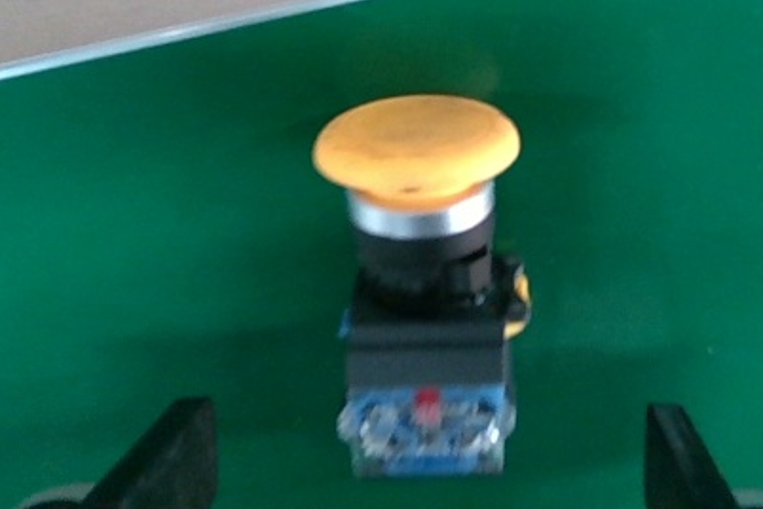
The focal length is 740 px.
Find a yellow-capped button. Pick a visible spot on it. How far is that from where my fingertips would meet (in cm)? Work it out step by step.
Where the fingertips would meet: at (436, 422), depth ≈ 16.4 cm
Yellow-capped button: at (414, 152), depth ≈ 13.6 cm
Ahead = object depth - fingertip depth = 13.6 - 16.4 = -2.8 cm
Right of the fingertips ≈ -0.2 cm
Down from the fingertips ≈ -6.0 cm
Straight-line distance = √(ahead² + right² + down²) = √((-2.8)² + (-0.2)² + (-6.0)²) = 6.6 cm
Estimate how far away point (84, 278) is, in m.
0.166
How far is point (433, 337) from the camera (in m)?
0.140
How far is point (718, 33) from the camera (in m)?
0.157
